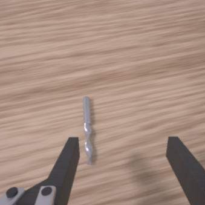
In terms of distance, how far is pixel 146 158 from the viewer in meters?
0.18

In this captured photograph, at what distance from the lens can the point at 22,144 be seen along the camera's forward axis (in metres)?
0.20

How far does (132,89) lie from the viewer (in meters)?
0.23

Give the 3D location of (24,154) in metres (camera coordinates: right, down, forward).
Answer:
(-0.087, 0.058, 0.193)

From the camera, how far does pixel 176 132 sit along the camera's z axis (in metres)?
0.19

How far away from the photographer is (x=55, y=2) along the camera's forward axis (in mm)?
350

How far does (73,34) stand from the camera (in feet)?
0.97

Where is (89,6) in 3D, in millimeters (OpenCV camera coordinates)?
(-26, -189, 336)

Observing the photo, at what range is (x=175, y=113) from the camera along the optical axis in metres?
0.21

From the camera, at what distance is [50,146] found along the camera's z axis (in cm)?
19.6

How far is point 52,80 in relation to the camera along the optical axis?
0.24 m

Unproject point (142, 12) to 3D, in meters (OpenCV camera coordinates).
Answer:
(0.077, -0.172, 0.318)
